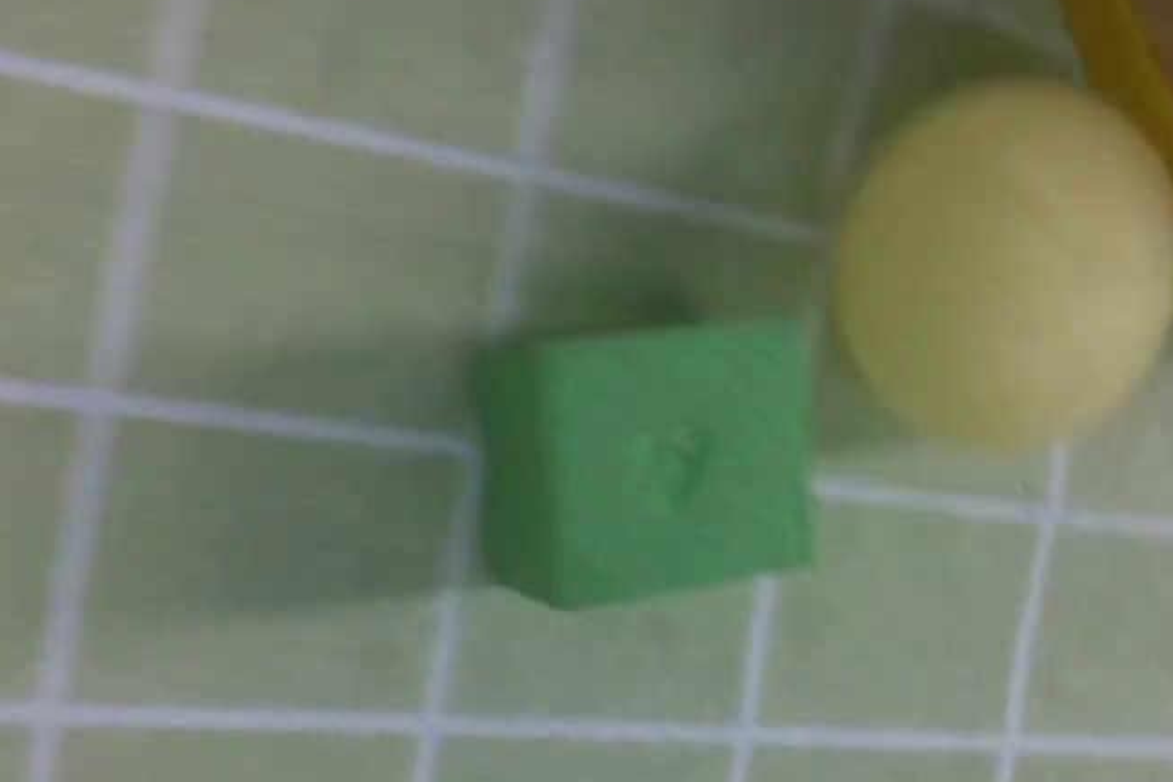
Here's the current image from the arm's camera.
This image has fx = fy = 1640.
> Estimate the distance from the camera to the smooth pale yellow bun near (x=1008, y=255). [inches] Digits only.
8.7
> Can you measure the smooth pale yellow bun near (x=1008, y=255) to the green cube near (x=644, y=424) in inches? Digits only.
2.2
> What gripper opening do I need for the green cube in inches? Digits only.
1.7
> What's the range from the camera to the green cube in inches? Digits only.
8.0
